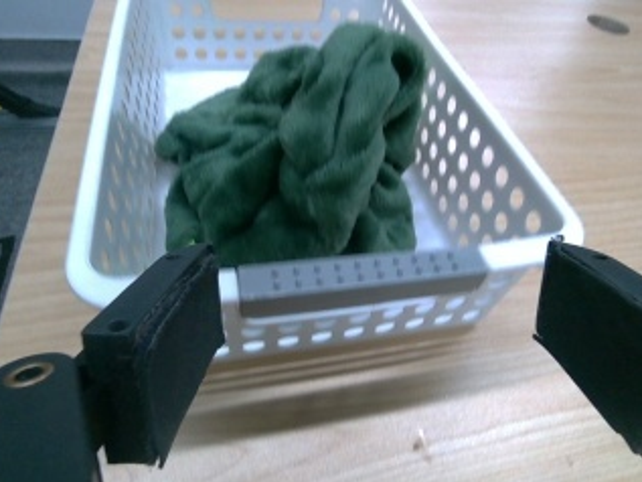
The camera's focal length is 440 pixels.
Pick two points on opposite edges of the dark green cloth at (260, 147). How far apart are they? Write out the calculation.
True span ≈ 13.8 cm
Opposite edges: (161, 156), (413, 134)
Apparent span = √((413 - 161)² + (156 - 134)²) = 253 px
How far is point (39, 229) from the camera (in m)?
0.22
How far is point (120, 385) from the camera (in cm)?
6.5
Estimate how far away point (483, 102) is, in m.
0.21
